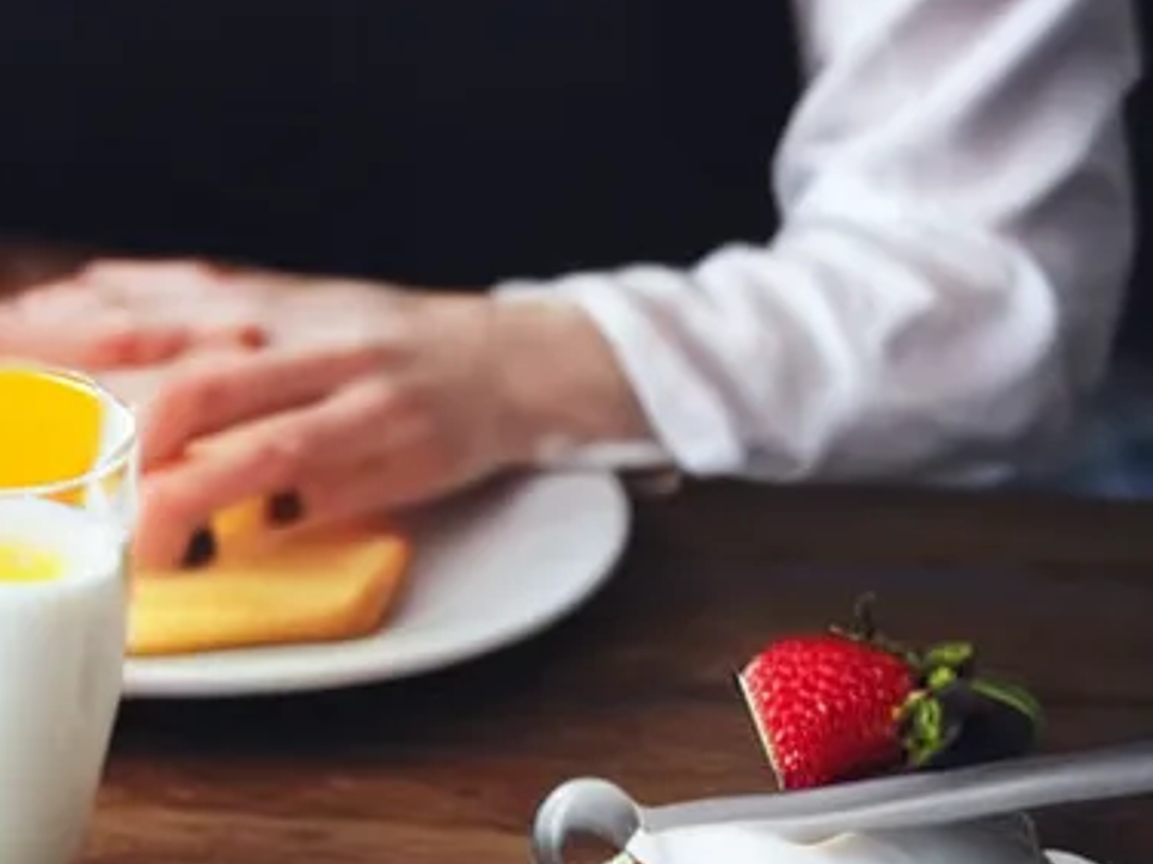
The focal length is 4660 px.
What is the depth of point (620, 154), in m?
1.574
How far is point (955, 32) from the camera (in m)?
1.444
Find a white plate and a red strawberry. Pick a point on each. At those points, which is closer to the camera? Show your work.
White plate: pixel (433, 626), depth ~ 122.4 cm
Red strawberry: pixel (878, 706), depth ~ 102.3 cm
Comparison: 102.3 < 122.4
Closer: red strawberry
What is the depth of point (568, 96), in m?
1.552
